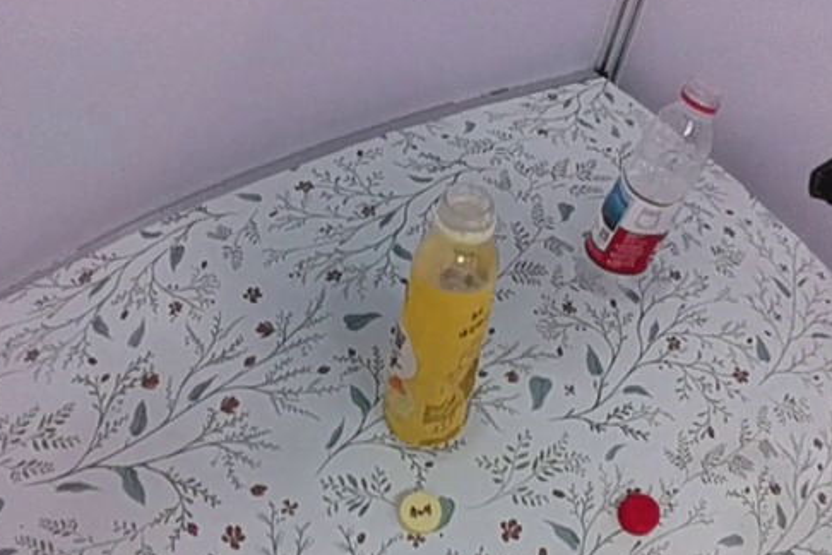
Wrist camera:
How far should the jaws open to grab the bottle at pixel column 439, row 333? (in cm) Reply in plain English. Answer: Looks like 4.8 cm.
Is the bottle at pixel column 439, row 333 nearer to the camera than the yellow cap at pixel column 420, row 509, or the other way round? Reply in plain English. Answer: The bottle is nearer.
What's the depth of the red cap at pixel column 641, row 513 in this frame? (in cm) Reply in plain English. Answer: 42.1 cm or so.
